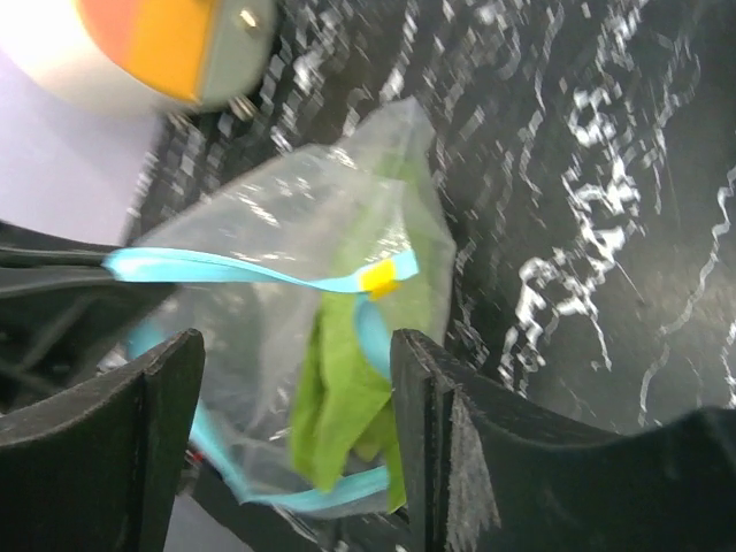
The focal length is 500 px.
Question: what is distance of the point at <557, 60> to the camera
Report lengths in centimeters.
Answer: 40.7 centimeters

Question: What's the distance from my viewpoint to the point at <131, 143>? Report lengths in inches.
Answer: 27.9 inches

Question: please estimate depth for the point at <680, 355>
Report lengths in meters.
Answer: 0.330 meters

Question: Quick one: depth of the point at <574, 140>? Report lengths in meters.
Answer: 0.388 meters

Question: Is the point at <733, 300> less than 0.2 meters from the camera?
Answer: no

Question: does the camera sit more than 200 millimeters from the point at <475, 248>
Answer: yes

